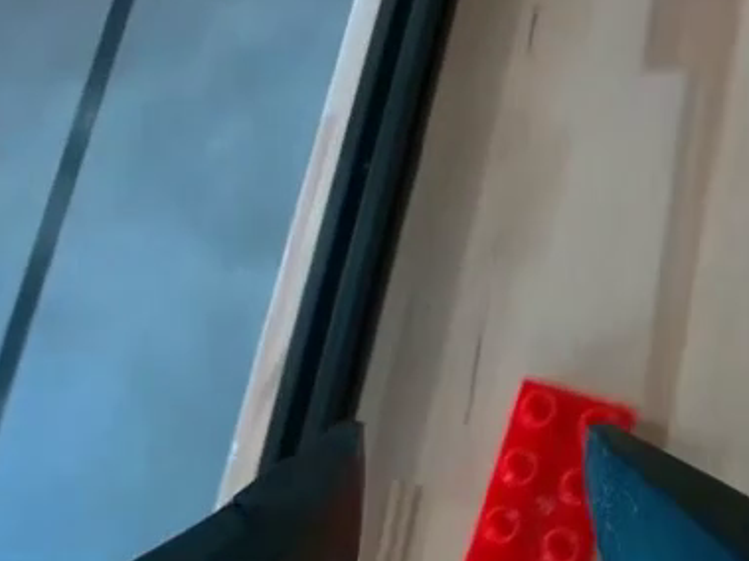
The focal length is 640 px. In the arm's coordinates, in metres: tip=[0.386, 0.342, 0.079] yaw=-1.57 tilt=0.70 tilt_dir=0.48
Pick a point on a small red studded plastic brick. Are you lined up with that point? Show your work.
Small red studded plastic brick: pixel (538, 514)
Where the gripper would land if lowered straight down: (556, 475)
Error right in the picture ≈ -0.005 m
Error up in the picture ≈ -0.010 m
Picture right, in the arm's axes = (cos(yaw), sin(yaw)) = (cos(-1.57), sin(-1.57)) = (0.001, -1.000)
Picture up, in the arm's axes = (-sin(yaw), cos(yaw)) = (1.000, 0.001)
Move = error right × picture right + error up × picture up = -0.005 × (0.001, -1.000) + (-0.010) × (1.000, 0.001) = (-0.010, 0.005) m
Target = tip + move = (0.386, 0.342) + (-0.010, 0.005) = (0.376, 0.347) m
Distance to move = √((-0.010)² + 0.005²) = 0.011 m
Lined up (within 0.02 m)? 0.011 < 0.02, so yes
